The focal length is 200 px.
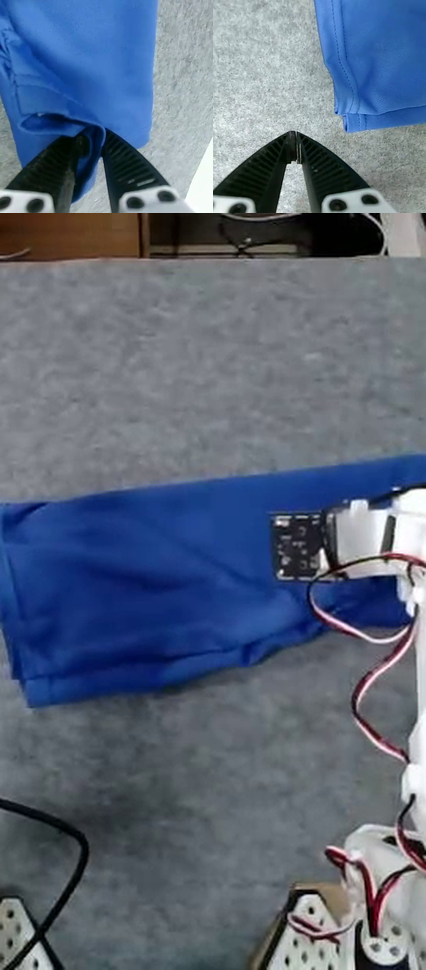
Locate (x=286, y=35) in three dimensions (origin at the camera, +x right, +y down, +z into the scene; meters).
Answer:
(-0.026, -0.056, 0.157)

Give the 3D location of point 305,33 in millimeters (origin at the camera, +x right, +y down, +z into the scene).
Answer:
(-11, -57, 158)

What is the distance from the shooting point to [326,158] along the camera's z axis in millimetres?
103

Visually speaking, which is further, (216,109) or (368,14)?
(216,109)

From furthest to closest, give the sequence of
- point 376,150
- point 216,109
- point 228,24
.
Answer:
point 376,150 > point 216,109 > point 228,24

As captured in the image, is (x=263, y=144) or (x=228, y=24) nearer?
(x=228, y=24)

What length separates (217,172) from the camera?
203 mm

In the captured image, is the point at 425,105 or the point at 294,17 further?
the point at 425,105

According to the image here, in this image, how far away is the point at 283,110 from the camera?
18.1 centimetres

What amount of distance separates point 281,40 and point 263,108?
6.1 centimetres

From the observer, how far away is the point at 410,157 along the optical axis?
208 millimetres

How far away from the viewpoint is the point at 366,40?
0.527 ft

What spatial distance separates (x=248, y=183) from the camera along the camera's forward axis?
0.084 metres

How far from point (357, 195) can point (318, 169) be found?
23 mm

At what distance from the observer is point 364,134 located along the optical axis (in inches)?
7.72

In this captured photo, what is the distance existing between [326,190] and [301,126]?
109 mm

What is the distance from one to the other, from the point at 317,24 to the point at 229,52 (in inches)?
2.90

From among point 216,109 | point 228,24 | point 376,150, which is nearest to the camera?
point 228,24

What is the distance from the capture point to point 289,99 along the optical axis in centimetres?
17.8

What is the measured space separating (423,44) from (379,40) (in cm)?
3.5

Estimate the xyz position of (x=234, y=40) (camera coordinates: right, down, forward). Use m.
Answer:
(-0.067, -0.052, 0.155)

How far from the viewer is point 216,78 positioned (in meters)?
0.166

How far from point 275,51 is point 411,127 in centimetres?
14.1
